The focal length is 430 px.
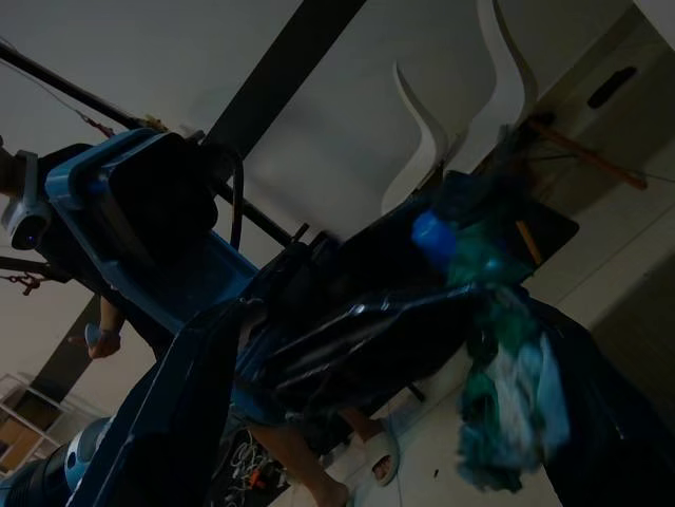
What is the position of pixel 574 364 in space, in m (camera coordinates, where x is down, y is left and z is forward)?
(0.021, -0.044, 0.078)

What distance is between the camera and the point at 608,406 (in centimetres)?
6.8

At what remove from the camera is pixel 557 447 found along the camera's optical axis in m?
0.076

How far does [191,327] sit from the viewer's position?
0.294 feet

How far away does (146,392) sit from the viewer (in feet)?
0.238

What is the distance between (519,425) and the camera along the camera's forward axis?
3.31 inches

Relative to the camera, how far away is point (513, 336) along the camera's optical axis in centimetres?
9.0

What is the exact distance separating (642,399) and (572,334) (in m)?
0.016

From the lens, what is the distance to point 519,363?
88 millimetres

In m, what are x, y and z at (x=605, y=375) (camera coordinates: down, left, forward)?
(0.022, -0.046, 0.073)

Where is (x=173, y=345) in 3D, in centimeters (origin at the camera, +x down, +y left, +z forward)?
(1.9, 3.2, 8.5)

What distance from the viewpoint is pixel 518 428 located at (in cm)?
8.5

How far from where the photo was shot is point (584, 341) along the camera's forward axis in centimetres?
8.1
